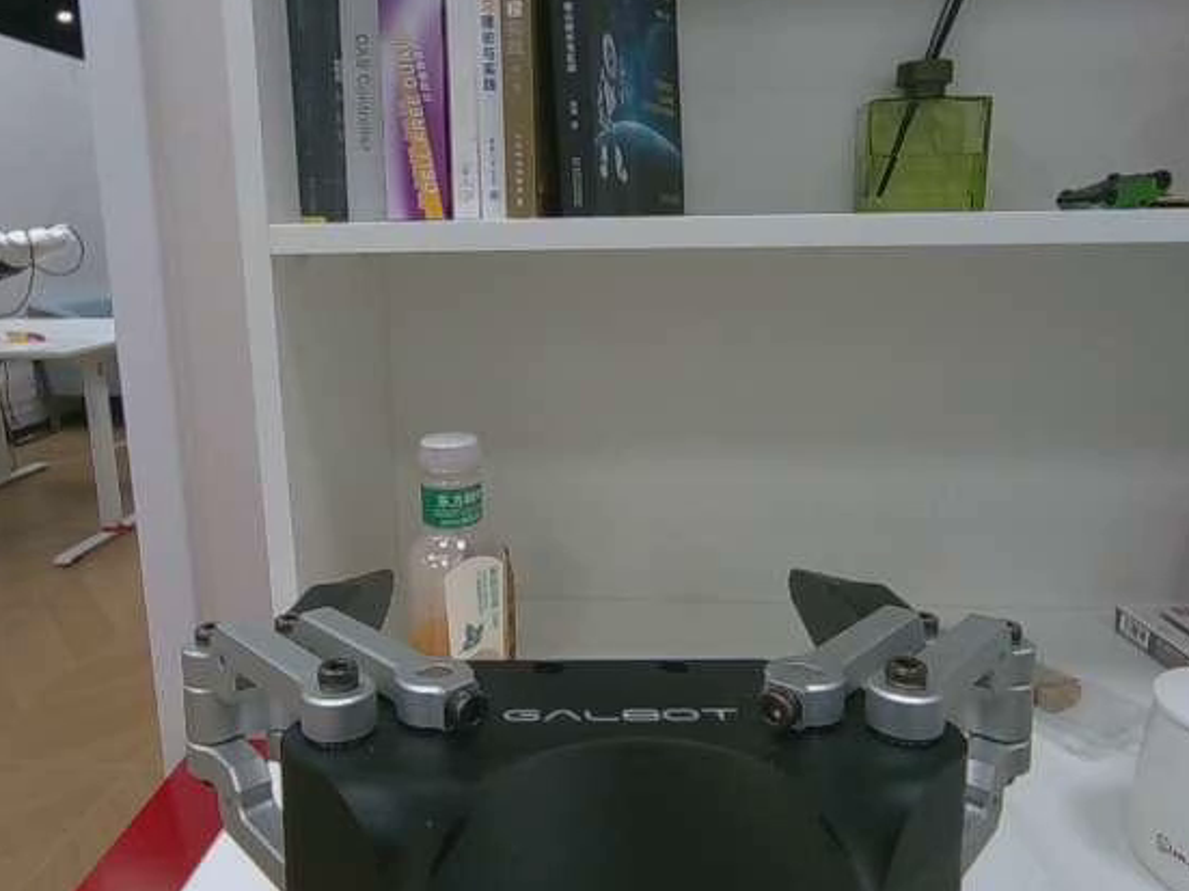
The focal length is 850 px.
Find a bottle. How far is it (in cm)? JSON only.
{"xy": [937, 173], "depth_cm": 65.3}
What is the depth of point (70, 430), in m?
4.748
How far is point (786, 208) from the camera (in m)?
0.513
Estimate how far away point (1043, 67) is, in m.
0.667
